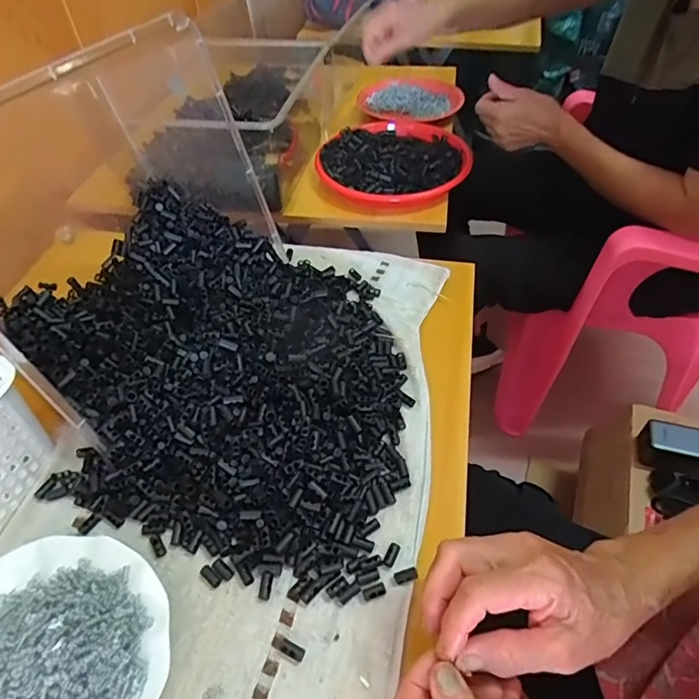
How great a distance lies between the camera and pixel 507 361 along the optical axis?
1050mm

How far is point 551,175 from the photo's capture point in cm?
79.8

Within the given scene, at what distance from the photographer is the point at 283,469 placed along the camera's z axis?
16.90 inches

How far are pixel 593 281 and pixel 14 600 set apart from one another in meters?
0.775

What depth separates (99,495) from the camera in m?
0.445

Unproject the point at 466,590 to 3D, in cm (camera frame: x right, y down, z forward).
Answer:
(6.9, 14.2, 29.3)

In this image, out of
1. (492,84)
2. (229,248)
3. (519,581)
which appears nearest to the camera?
(519,581)

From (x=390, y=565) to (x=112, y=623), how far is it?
20.9 centimetres

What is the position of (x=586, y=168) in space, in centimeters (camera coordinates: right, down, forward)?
(33.9, -25.9, 71.5)

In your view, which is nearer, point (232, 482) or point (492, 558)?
point (492, 558)

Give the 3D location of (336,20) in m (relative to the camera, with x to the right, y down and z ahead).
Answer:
(-0.031, -0.810, 1.228)

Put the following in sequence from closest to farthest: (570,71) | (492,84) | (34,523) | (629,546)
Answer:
(629,546)
(34,523)
(492,84)
(570,71)

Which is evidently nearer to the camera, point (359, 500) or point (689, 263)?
point (359, 500)

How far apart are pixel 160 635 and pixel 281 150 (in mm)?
738

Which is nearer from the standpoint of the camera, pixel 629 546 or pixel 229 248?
pixel 629 546

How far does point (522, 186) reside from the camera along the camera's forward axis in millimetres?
862

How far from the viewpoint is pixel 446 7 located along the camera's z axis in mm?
1027

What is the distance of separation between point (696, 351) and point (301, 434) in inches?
31.65

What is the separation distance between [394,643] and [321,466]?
0.147 m

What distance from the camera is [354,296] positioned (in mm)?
605

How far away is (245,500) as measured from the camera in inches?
16.80

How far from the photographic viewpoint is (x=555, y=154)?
733mm

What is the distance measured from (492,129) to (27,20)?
2.234ft
